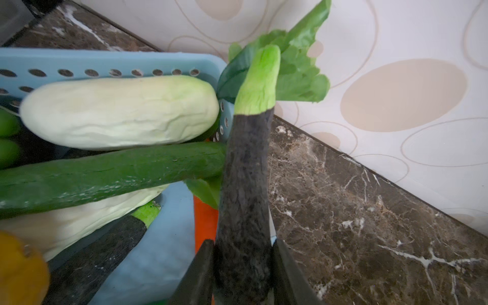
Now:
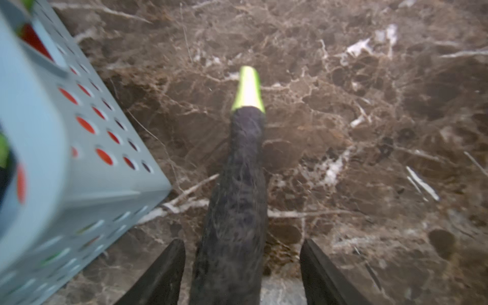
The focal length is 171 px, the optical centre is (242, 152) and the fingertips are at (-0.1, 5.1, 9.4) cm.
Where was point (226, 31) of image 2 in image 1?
[291, 183]
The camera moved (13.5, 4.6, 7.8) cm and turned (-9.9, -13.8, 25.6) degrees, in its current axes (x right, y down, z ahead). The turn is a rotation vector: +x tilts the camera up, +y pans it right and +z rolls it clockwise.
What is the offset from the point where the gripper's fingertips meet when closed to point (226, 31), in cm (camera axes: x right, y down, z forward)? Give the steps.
In image 1: (291, 183)
Lens distortion: small
Without the rotation = (291, 183) rotated by (9.9, 13.8, -25.6) degrees = (341, 119)
Parallax in x = 341 - 226 = 115 px
Pixels from centre = 341 - 242 = 99 px
Depth = (focal length × move right - pixels from centre × move ahead) / parallax = (171 × 13.5 - 99 × 7.8) / 115 = (2308.5 - 772.2) / 115 = 1536.3 / 115 = 13.4 cm
Right of the camera ≈ -1.2 cm
Down from the camera ≈ -8.9 cm
Offset = (right, down, depth) - fingertips = (-1.2, -8.9, 13.4) - (-0.1, 5.1, 9.4) = (-1.1, -14.0, 4.0) cm
If I closed now, would that point be between the fingertips? no
